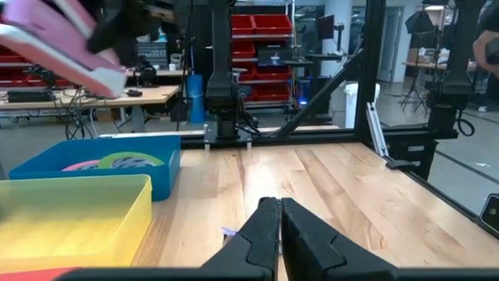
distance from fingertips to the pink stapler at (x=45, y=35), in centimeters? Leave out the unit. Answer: 28.9
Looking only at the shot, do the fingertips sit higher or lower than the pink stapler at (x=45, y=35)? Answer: lower
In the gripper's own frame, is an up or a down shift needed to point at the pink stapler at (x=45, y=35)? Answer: up
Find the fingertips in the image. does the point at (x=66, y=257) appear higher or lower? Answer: lower
